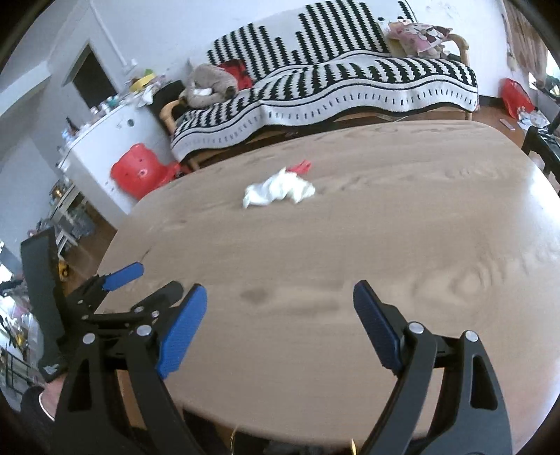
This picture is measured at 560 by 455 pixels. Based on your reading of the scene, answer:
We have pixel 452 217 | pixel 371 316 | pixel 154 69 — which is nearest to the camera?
pixel 371 316

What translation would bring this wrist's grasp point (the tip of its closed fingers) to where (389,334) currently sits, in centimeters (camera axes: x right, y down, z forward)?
(4.1, 0.4, -6.1)

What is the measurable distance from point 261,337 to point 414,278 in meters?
0.186

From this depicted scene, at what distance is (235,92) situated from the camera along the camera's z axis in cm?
97.5

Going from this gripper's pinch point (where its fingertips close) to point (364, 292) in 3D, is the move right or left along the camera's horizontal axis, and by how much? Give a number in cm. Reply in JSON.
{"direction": "right", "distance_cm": 4.0}

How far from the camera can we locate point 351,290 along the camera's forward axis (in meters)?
0.224

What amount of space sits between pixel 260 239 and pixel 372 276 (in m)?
0.171

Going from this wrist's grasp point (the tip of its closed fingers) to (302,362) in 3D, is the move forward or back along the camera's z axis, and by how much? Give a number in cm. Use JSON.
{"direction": "forward", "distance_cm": 6.3}

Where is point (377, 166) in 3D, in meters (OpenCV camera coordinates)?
(0.164, -0.106, 0.330)

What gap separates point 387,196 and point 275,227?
0.176m

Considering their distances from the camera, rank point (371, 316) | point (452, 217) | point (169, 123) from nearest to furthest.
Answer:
1. point (371, 316)
2. point (452, 217)
3. point (169, 123)

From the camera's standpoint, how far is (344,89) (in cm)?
72.6

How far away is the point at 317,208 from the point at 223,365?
25.5 cm

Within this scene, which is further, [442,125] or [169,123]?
[169,123]

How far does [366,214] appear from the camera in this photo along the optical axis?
0.917 feet

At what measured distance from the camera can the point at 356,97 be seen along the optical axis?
28.94 inches

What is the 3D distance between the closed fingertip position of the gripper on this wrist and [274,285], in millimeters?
141

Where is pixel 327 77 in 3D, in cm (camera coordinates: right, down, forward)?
(19.9, -65.3, 74.2)

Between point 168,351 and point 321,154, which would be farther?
point 321,154

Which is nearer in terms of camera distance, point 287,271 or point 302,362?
point 302,362

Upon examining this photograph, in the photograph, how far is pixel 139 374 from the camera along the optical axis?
0.044 m

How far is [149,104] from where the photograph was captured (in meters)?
1.194

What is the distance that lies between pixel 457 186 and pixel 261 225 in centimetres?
32.4

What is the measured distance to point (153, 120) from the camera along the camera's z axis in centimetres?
139.3

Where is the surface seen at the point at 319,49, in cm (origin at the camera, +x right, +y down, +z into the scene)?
(23.5, -109.6, 95.2)

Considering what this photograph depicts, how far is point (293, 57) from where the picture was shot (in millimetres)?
1023

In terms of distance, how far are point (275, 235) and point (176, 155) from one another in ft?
3.612
